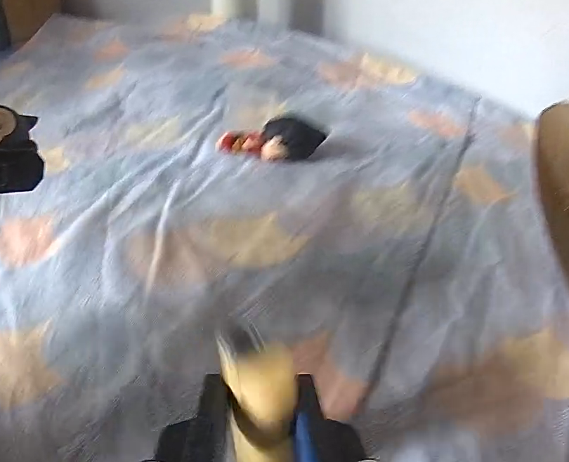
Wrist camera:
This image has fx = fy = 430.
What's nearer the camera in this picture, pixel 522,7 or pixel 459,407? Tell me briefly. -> Pixel 459,407.
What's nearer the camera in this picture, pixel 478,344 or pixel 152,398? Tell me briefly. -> Pixel 152,398.
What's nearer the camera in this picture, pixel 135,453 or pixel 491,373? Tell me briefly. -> Pixel 135,453.
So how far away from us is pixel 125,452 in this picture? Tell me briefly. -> 5.9 inches or so.
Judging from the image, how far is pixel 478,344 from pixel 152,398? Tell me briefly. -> I get 6.2 inches.
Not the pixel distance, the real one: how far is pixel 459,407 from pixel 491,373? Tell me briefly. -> My estimate is 1.1 inches.
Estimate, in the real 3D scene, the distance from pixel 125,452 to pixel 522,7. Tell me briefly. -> Approximately 18.6 inches.
